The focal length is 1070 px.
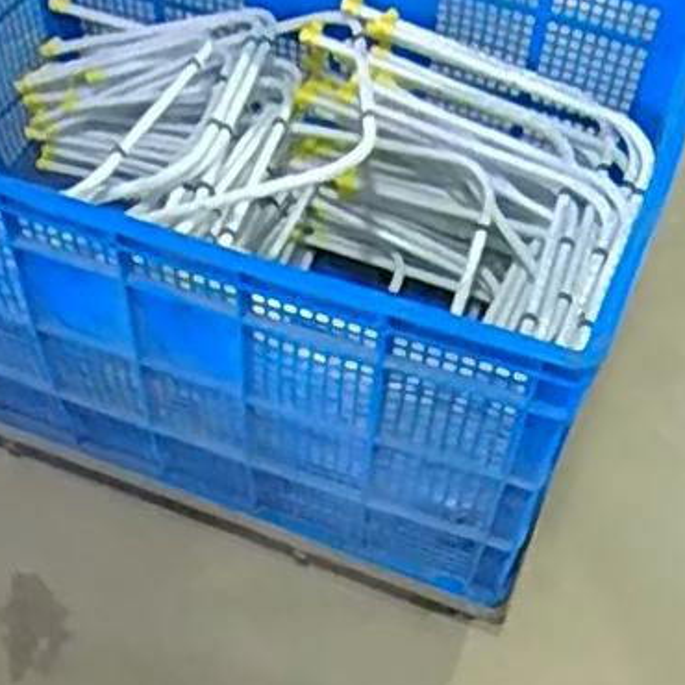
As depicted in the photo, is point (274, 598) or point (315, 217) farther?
point (315, 217)

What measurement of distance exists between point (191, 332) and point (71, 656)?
1.920 ft

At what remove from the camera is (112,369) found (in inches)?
56.62

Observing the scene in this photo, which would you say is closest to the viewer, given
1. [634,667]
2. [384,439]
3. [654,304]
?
[384,439]

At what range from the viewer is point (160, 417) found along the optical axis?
1.475 meters

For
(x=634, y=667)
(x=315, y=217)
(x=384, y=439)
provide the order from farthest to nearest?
1. (x=315, y=217)
2. (x=634, y=667)
3. (x=384, y=439)

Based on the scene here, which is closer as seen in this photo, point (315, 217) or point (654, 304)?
point (315, 217)

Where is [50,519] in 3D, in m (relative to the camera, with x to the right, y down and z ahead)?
(-0.447, 0.271, 1.608)

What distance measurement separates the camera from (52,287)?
1321 mm

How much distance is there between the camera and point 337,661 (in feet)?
5.117

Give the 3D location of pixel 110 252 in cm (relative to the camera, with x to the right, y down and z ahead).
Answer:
(-25.8, -9.8, 119.4)

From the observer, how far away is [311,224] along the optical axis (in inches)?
71.18

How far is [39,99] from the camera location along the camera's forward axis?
1.833m

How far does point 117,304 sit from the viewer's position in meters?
1.290

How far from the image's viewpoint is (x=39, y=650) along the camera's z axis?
152.8 cm

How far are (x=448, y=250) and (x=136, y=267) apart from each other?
26.44 inches

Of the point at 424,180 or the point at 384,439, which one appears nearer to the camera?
the point at 384,439

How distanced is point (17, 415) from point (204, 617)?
0.430 m

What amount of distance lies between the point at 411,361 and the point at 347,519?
0.410 meters

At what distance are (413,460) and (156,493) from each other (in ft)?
1.678

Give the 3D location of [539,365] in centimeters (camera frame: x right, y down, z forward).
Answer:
(19.4, 2.4, 105.9)

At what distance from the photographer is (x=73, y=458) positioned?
165.7 cm

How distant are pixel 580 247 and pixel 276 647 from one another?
0.726m
